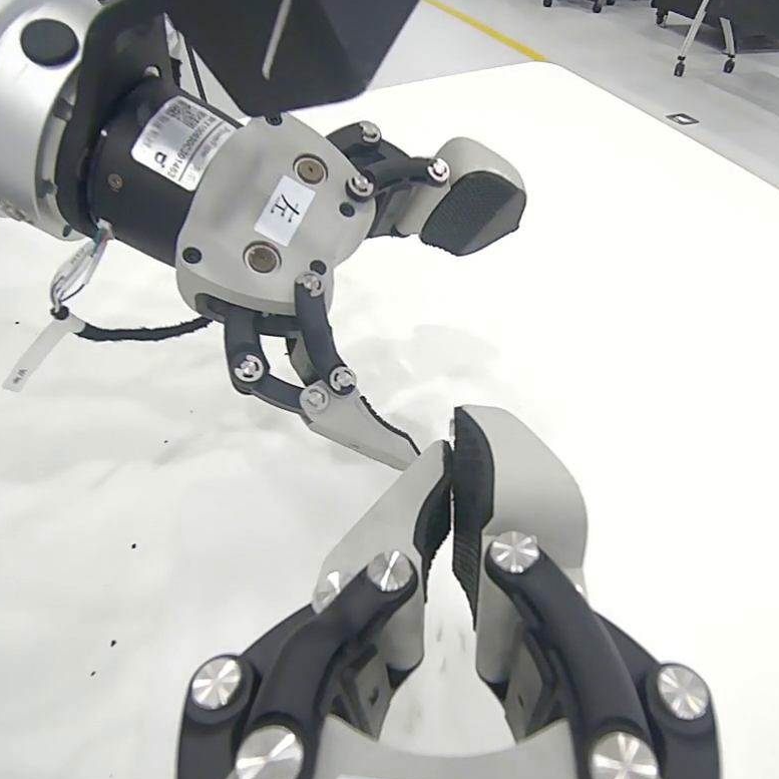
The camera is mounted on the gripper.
Question: Depth of the white label at (282,211) from the viewer?
Options: 61 centimetres | 118 centimetres | 31 centimetres | 16 centimetres
Answer: 16 centimetres

Question: Could you tell me whether the motor sticker at (176,145) would fit into a gap 0.9 centimetres wide?
Options: No | Yes
Answer: No

Question: Q: distance between the motor sticker at (176,145) and the white label at (282,211)? Roughly is fine.
Answer: 4 centimetres

Question: Please tell me the depth of the motor sticker at (176,145) as seen from the camera.
Options: 15 centimetres | 9 centimetres
Answer: 15 centimetres

